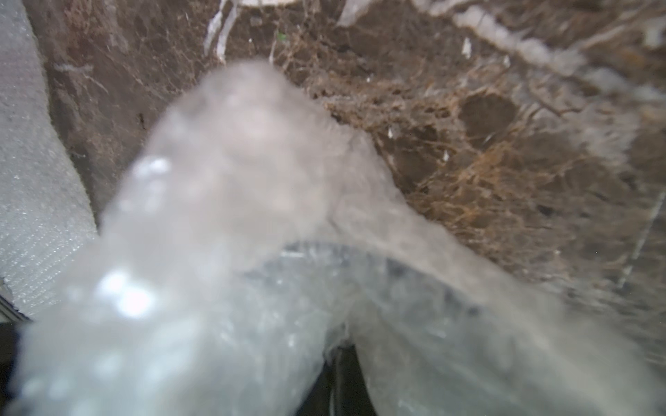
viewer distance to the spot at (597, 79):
2.6 inches
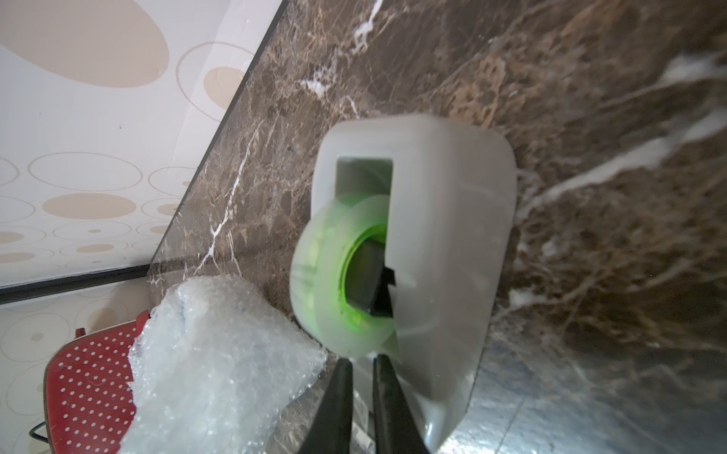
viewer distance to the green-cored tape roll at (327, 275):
2.8 inches
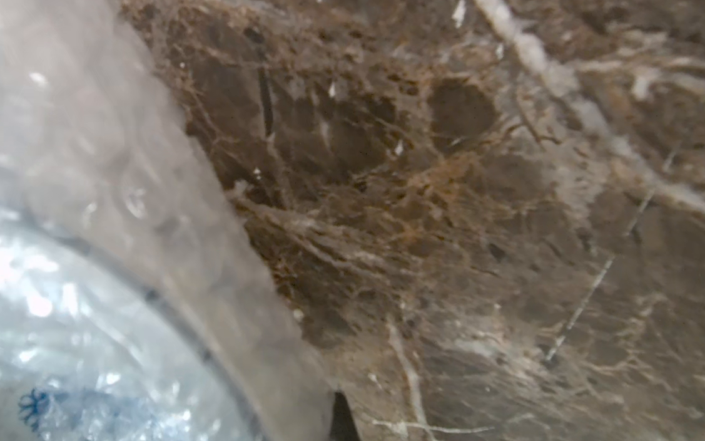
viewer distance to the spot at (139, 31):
4.0 inches
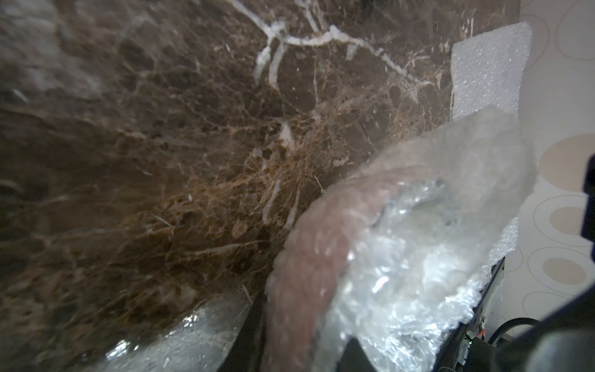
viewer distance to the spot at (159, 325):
3.5 inches
